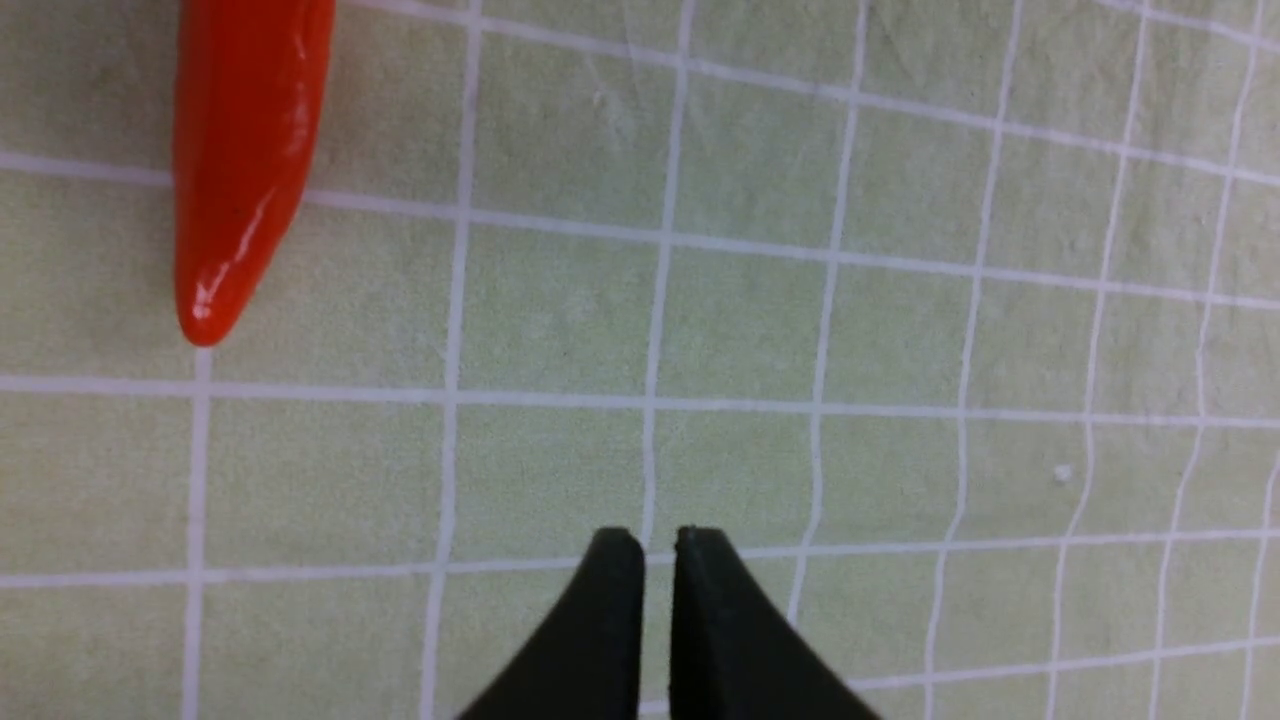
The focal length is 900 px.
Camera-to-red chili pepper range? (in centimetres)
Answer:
15
